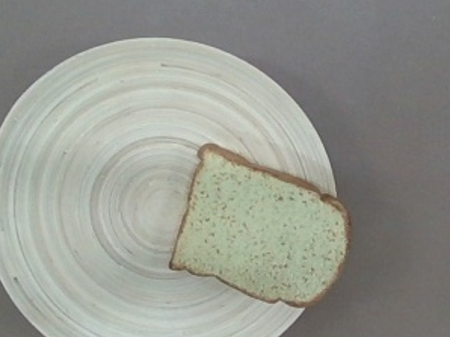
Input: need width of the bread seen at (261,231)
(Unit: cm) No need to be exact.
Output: 14 cm
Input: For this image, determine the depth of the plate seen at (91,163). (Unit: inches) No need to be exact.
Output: 20 in
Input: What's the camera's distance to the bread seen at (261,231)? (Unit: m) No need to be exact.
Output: 0.49 m
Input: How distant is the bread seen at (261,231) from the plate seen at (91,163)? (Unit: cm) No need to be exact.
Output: 16 cm
